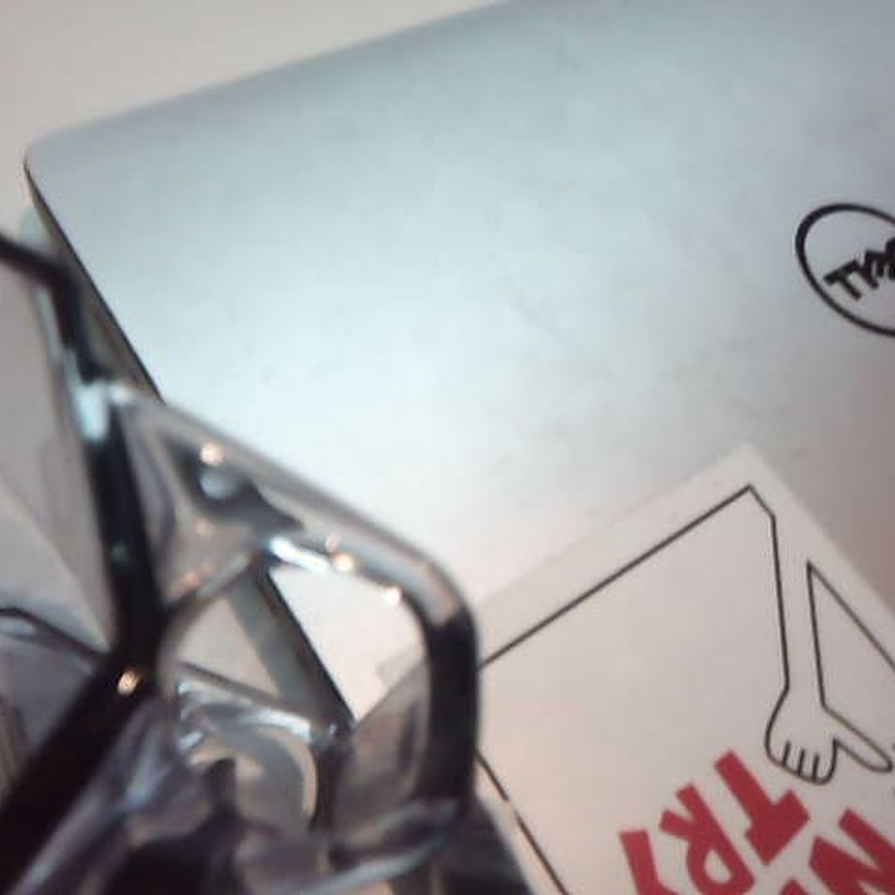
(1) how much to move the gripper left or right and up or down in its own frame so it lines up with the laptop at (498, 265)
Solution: 1.0 in right, 1.0 in up
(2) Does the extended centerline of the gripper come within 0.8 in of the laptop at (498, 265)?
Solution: nope
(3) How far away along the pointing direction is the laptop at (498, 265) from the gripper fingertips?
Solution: 4.7 in
